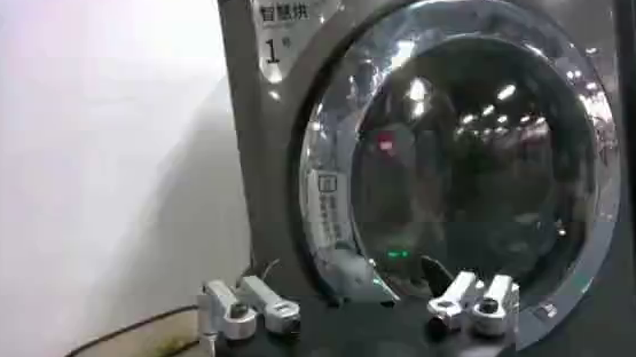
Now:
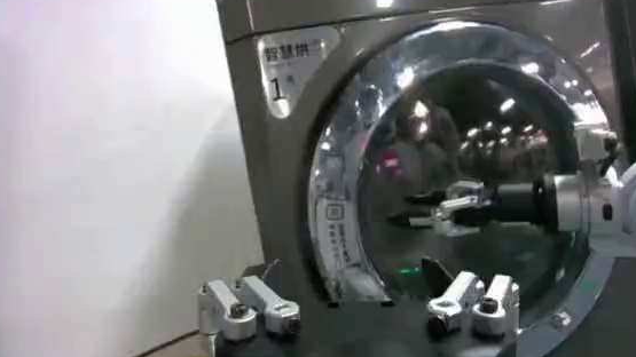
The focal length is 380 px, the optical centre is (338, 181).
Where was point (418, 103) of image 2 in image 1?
[417, 79]
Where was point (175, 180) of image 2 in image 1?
[162, 155]
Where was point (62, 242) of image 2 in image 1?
[40, 212]
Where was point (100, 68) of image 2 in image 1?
[88, 33]
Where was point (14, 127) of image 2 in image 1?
out of view
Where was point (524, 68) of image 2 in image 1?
[530, 46]
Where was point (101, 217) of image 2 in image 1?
[82, 189]
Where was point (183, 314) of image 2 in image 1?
[164, 292]
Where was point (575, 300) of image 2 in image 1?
[563, 293]
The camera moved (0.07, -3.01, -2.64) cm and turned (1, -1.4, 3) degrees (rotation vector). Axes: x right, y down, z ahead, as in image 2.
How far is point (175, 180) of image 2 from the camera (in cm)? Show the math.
Same point in image 1: (162, 155)
Lens distortion: small
Without the rotation = (162, 155) rotated by (-1, 1.4, -3) degrees = (172, 171)
Disparity in y = 171 − 180 = -9 px, too small to triangulate
Estimated depth ≈ 128.3 cm
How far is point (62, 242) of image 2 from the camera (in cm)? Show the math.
Same point in image 1: (40, 212)
Lens distortion: small
Without the rotation = (40, 212) rotated by (-1, 1.4, -3) degrees = (56, 233)
Disparity in y = 233 − 242 = -9 px, too small to triangulate
Estimated depth ≈ 117.7 cm
